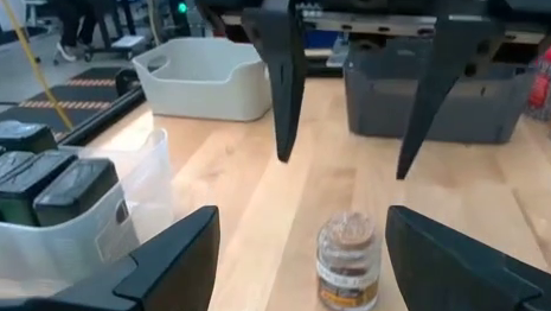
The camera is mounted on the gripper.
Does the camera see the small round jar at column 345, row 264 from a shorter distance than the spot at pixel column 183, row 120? yes
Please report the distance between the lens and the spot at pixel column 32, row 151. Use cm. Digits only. 32.1
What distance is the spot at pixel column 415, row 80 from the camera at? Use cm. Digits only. 41.0
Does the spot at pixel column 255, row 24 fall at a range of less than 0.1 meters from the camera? no
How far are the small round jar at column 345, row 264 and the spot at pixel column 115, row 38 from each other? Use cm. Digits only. 483.8
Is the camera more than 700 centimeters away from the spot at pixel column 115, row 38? no
